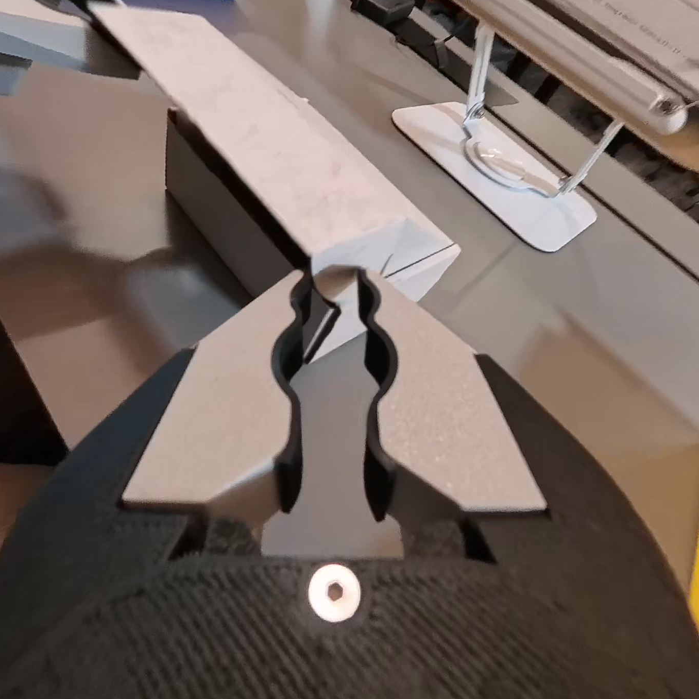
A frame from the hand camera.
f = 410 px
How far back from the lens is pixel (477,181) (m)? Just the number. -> 0.413
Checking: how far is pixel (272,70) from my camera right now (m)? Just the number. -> 0.389
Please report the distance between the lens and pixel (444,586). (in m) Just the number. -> 0.054
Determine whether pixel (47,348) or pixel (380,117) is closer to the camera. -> pixel (47,348)
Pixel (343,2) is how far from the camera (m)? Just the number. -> 0.571
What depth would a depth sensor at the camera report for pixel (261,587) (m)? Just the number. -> 0.053
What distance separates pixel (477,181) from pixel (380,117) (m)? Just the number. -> 0.123
